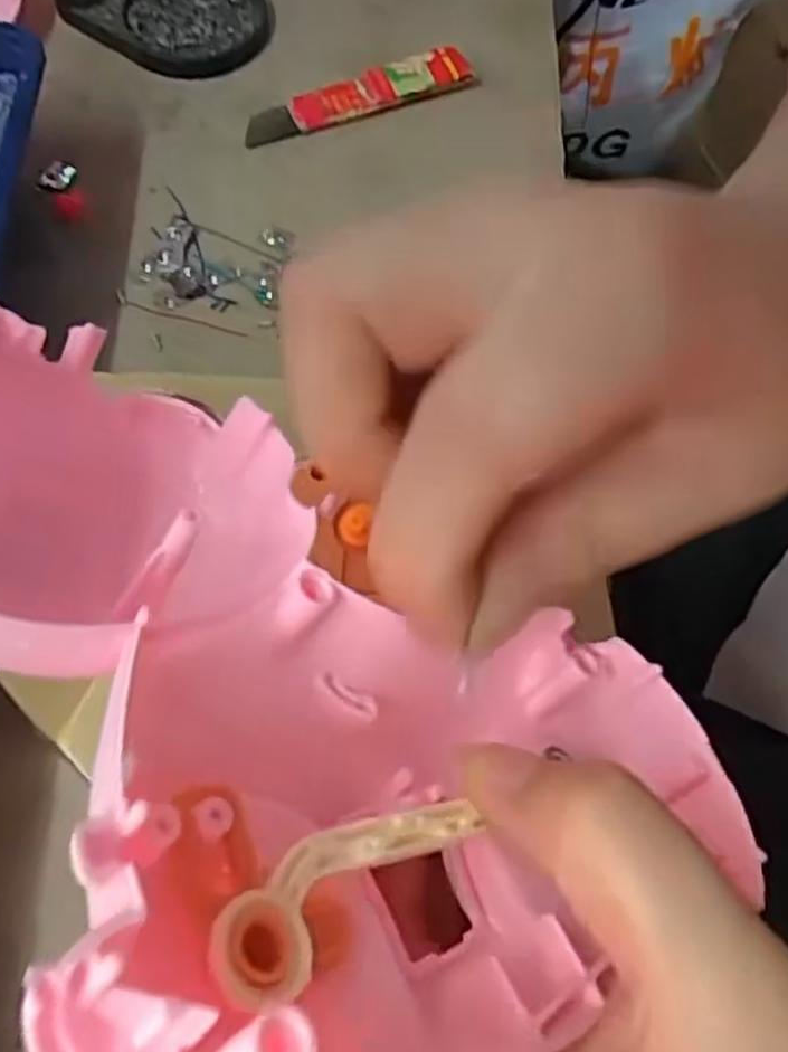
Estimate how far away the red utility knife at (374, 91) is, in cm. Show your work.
Edge pixels: (244, 136), (470, 63)
Physical size parallel to the image plane ≈ 10.5 cm
Size in the image = √((470 − 244)² + (136 − 63)²) = 237 px
Focal length ≈ 830 px
Distance from the camera = focal length × physical size ÷ size in the image = 830 × 10.5 ÷ 237 = 36.8 cm
